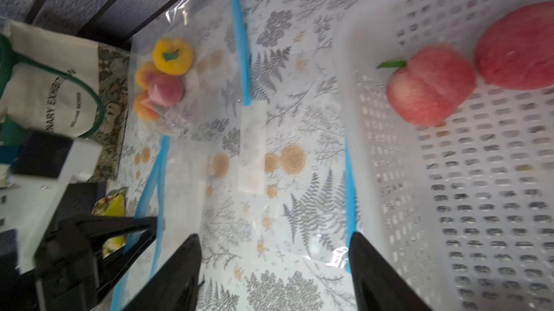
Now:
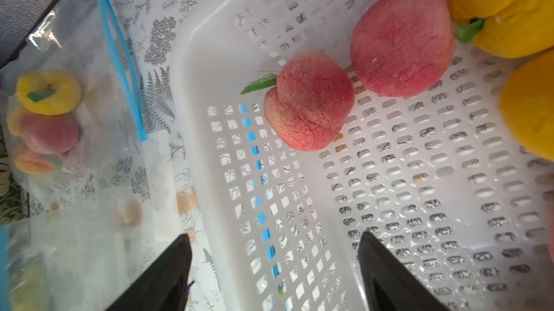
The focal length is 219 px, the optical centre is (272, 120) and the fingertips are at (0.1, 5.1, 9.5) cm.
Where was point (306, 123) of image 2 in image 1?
[435, 95]
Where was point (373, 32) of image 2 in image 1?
[513, 31]
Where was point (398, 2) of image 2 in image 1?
[542, 10]
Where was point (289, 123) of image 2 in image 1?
[419, 94]
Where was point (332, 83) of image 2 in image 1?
[463, 68]
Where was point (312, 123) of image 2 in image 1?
[441, 96]
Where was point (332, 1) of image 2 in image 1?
[458, 11]
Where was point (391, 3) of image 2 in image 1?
[534, 10]
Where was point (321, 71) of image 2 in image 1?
[455, 57]
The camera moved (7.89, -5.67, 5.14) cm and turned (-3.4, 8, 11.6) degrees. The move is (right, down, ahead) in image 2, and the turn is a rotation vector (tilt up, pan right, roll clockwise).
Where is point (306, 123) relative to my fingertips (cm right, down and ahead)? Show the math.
Match in image 1: (435, 95)
Lens distortion: small
Without the rotation = (435, 95) rotated by (3.4, -8, -11.6) degrees = (385, 57)
Shift in x = 385 - 306 = 79 px
Pixels from centre = 385 - 272 = 113 px
Depth = (focal length * move right - pixels from centre * move ahead) / shift = (219 * 7.89 - 113 * 5.14) / 79 = (1727.91 - 580.82) / 79 = 1147.09 / 79 = 14.5 cm
Right of the camera = (x - centre x) * depth / focal length = (306 - 272) * 14.5 / 219 = 2.3 cm
Down from the camera = (y - centre y) * depth / focal length = (123 - 120) * 14.5 / 219 = 0.2 cm
From the fingertips = (right, down, depth) - fingertips = (2.3, 0.2, 14.5) - (0.1, 5.1, 9.5) = (2.2, -4.9, 5.0) cm
Between the fingers? no
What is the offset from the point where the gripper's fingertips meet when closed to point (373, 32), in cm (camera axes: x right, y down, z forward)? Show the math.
Match in image 1: (513, 31)
Lens distortion: small
Without the rotation = (513, 31) rotated by (3.4, -8, -11.6) degrees = (439, -12)
Shift in x = 439 - 373 = 66 px
Pixels from centre = 439 - 272 = 167 px
Depth = (focal length * move right - pixels from centre * move ahead) / shift = (219 * 7.89 - 167 * 5.14) / 66 = (1727.91 - 858.38) / 66 = 869.53 / 66 = 13.2 cm
Right of the camera ≈ 6.1 cm
Down from the camera ≈ -5.0 cm
From the fingertips = (right, down, depth) - fingertips = (6.1, -5.0, 13.2) - (0.1, 5.1, 9.5) = (6.0, -10.1, 3.7) cm
Between the fingers? no
